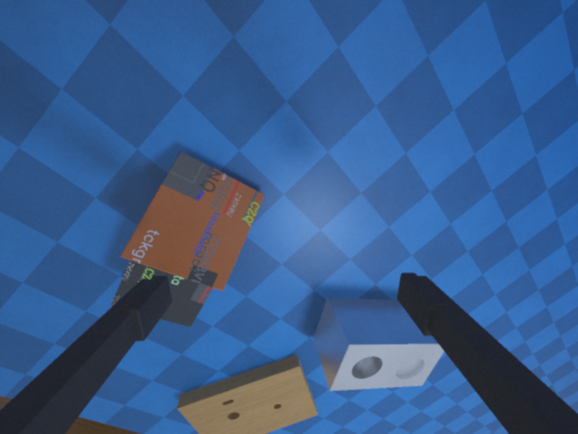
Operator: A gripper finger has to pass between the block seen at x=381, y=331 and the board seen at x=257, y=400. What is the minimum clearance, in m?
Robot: About 0.028 m
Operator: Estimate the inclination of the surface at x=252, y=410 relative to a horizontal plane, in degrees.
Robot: About 0°
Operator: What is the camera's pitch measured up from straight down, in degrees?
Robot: About 25°
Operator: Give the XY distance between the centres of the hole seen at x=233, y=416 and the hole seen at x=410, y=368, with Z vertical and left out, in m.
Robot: About 0.197 m
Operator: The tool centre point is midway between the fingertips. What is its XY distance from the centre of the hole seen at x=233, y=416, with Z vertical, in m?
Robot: About 0.244 m
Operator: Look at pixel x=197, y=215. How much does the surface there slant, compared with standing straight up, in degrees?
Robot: About 59°
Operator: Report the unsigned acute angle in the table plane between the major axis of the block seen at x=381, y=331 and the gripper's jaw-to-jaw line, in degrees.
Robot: About 12°
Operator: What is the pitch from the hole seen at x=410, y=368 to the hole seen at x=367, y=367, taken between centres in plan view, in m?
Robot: About 0.047 m
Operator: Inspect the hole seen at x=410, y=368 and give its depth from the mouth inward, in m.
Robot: About 0.003 m
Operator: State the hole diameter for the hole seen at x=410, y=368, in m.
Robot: About 0.029 m
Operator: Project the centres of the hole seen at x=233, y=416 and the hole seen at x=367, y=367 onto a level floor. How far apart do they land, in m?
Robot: About 0.169 m
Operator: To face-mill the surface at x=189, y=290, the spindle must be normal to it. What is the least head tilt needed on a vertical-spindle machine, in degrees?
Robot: About 0°
